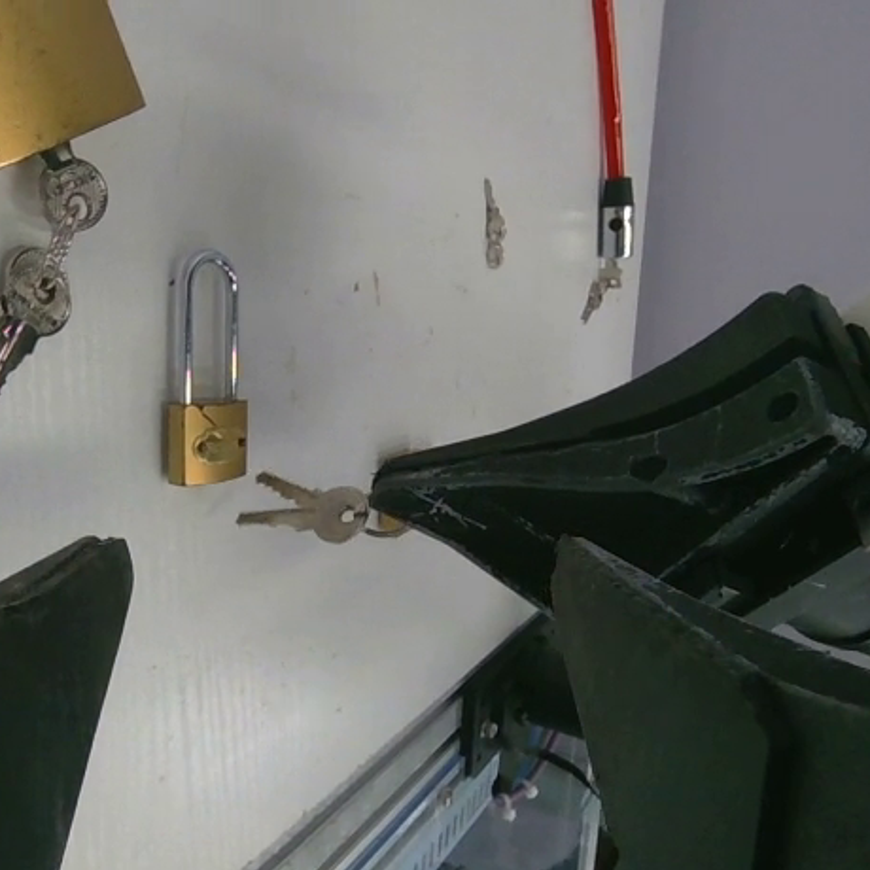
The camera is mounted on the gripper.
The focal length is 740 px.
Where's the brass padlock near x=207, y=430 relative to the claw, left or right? left
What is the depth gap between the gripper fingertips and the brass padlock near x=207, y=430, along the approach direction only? 7.5 centimetres
